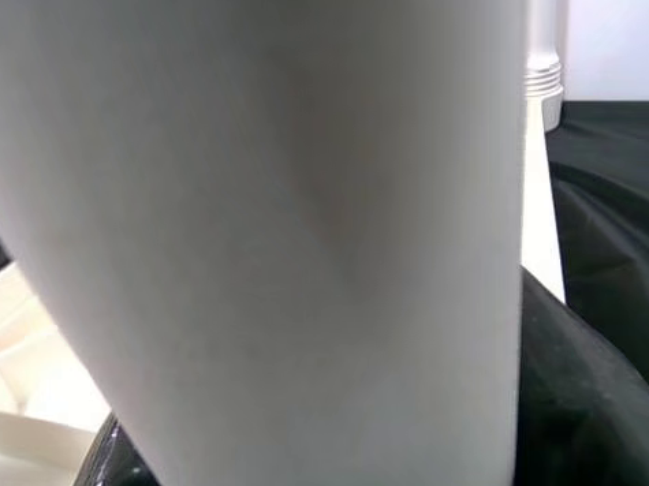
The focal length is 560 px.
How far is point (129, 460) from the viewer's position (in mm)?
61

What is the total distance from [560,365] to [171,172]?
0.049m

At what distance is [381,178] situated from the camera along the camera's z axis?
0.046 meters

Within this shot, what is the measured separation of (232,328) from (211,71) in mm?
23

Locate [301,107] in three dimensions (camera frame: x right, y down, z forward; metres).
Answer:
(-0.002, -0.010, 0.042)

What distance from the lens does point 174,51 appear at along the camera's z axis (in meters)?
0.038

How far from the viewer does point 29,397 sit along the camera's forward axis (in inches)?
11.35

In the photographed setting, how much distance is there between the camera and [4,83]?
0.129ft

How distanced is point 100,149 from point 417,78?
25 mm

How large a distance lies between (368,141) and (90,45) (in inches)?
0.85

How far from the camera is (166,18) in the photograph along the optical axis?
0.122 ft

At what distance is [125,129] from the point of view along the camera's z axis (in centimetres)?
4.0

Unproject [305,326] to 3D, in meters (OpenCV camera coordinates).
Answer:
(-0.002, 0.008, 0.051)

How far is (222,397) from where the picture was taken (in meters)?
0.054

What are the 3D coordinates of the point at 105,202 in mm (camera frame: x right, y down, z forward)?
(-18, -3, 44)

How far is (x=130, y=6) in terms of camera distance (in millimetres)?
37
